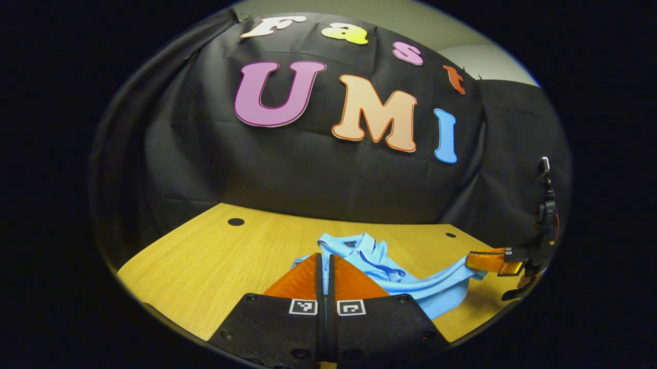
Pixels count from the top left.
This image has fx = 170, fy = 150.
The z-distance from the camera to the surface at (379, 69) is 43 cm.
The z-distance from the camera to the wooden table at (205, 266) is 21 cm.
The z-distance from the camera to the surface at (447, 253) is 37 cm.
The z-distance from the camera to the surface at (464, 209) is 56 cm.
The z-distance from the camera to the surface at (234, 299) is 17 cm.
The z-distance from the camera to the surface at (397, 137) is 52 cm.
